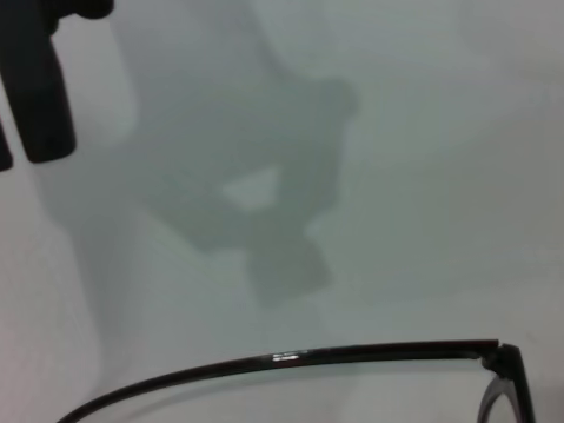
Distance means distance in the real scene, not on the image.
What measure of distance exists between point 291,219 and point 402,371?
0.069m

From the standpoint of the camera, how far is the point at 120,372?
23.4 cm

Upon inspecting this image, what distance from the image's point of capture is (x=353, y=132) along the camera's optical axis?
0.944 feet

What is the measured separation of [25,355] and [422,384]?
130mm

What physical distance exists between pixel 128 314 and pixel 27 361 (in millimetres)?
34

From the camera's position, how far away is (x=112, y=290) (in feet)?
0.816

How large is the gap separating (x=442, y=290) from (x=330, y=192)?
56mm

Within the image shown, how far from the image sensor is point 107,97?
11.46 inches

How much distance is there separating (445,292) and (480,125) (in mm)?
77

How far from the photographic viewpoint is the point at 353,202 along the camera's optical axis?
27.3 cm

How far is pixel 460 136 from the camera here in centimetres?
28.9

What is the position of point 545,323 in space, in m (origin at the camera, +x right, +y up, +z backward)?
(0.094, -0.040, -0.252)

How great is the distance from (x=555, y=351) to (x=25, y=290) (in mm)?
183

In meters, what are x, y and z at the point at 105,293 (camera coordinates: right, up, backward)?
(-0.061, -0.028, -0.247)

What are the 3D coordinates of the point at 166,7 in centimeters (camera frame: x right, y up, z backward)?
(-5.0, 8.8, -31.3)

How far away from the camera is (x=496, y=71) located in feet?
0.997

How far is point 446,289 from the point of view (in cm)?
25.7

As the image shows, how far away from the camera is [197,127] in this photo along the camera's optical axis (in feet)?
0.935
